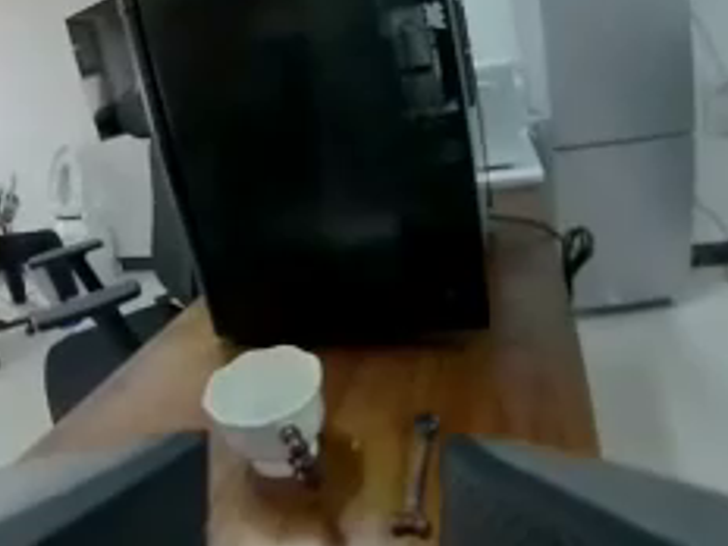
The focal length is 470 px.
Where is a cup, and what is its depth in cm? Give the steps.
Pixel: (262, 403)
Edges: (263, 349), (263, 475)
Span in the image = 475 - 349 = 126 px
True span ≈ 11.6 cm
Distance = focal length × true span / span in the image = 470 × 11.6 / 126 = 43.3 cm
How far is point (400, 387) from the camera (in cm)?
48.2
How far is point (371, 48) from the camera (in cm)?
44.1
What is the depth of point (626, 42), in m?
1.310
